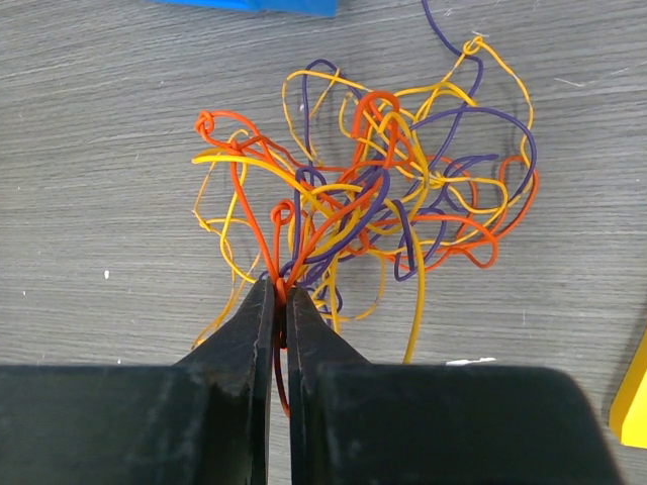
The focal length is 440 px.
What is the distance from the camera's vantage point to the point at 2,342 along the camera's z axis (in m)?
0.322

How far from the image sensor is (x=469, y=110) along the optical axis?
22.4cm

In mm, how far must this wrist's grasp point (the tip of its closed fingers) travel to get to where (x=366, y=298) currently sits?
108

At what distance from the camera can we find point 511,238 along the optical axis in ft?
0.744

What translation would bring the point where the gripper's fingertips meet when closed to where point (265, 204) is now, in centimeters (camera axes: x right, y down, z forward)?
(-2.0, -4.0, 10.8)

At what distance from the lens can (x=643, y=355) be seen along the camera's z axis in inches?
8.31

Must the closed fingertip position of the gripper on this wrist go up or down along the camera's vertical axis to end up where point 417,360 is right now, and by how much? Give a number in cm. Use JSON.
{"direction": "down", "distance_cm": 4.8}

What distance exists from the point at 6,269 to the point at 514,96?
35.9cm

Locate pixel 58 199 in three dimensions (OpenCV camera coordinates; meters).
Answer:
(-0.188, -0.030, 0.294)

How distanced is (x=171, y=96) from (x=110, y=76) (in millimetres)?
48

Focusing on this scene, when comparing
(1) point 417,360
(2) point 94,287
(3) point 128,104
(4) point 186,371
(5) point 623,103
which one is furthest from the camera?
(2) point 94,287

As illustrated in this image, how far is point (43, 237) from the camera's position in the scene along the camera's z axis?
301 mm

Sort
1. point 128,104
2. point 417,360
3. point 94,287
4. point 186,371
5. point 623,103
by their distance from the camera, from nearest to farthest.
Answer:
point 186,371 < point 623,103 < point 417,360 < point 128,104 < point 94,287

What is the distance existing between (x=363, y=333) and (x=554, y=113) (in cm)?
14.7

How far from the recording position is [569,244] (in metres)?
0.221

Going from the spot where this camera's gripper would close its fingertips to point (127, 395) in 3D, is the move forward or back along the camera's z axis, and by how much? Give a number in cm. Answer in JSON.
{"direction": "back", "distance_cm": 11.7}

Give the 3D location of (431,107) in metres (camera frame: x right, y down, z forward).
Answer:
(0.055, -0.069, 0.229)

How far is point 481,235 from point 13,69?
32.9 cm

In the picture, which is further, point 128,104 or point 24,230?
point 24,230

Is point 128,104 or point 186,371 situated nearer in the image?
point 186,371

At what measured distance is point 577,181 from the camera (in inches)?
8.54

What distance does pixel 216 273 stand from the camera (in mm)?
269

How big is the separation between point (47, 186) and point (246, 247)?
159mm

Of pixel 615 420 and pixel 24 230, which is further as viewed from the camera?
pixel 24 230

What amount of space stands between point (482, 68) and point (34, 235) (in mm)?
312

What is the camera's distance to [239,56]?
0.250 metres

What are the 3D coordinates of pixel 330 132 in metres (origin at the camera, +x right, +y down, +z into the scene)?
(0.003, -0.061, 0.243)
